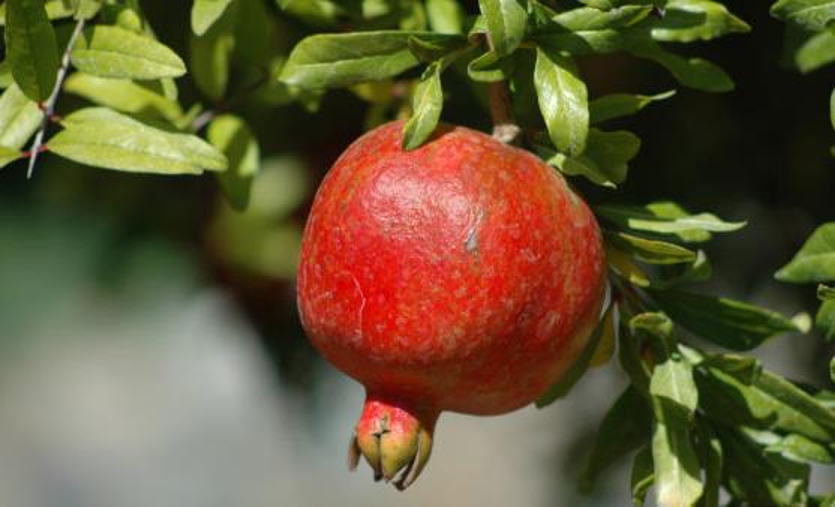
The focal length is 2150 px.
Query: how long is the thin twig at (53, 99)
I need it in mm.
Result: About 51 millimetres.
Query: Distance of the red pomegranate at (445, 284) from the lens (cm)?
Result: That's 58.8 centimetres.
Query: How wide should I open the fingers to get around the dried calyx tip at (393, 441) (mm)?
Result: Around 23 millimetres across.
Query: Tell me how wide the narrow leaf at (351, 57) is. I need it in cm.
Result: That'd be about 1.5 centimetres.
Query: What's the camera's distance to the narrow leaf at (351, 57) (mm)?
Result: 634 millimetres from the camera.
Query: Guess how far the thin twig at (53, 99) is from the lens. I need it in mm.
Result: Roughly 657 millimetres from the viewpoint.
